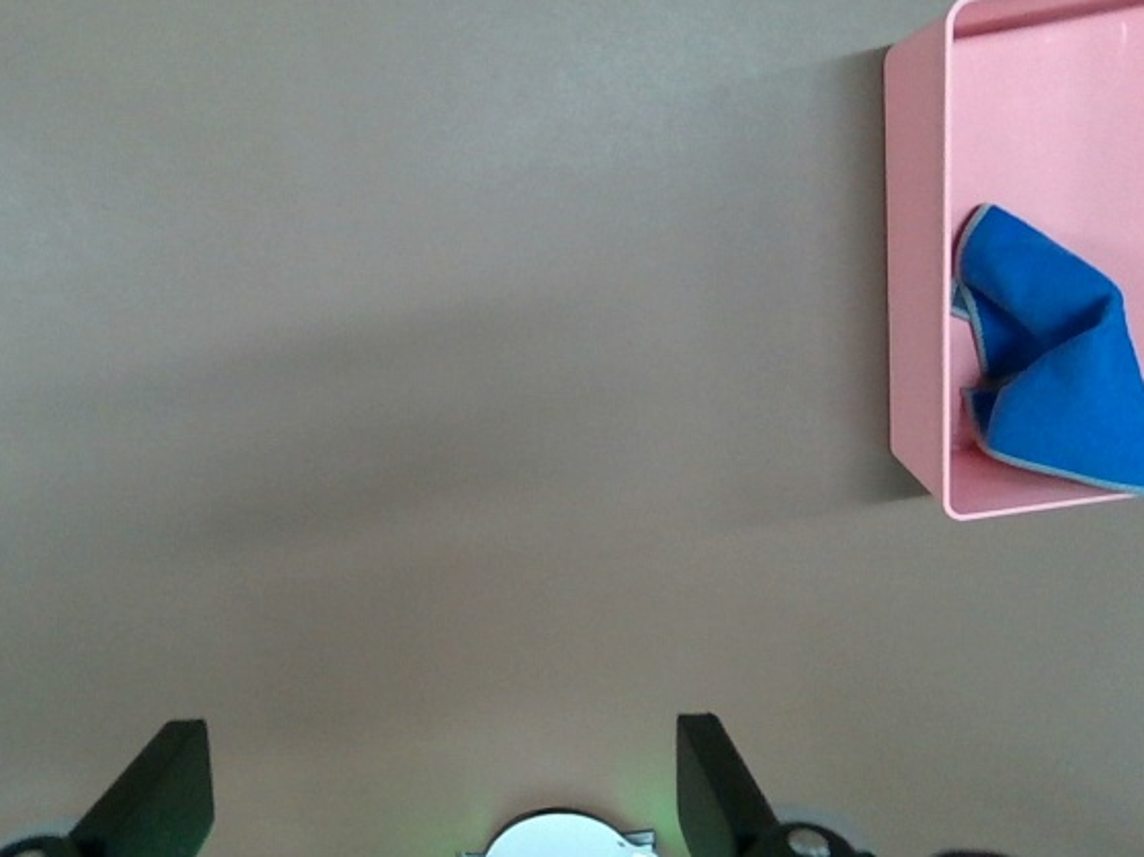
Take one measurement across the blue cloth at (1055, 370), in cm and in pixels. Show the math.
Actual size ≈ 17.2 cm
Endpoints: (1036, 230), (1070, 478)
Apparent size = √((1070 − 1036)² + (478 − 230)²) = 250 px
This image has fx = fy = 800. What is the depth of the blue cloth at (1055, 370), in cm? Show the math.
Depth = focal length × actual size ÷ apparent size = 800 × 17.2 ÷ 250 = 55.0 cm
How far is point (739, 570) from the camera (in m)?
0.658
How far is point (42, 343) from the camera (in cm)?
61.4
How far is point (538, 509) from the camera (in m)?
0.645
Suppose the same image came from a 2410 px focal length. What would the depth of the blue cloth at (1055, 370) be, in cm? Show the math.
Depth = focal length × actual size ÷ apparent size = 2410 × 17.2 ÷ 250 = 165.8 cm
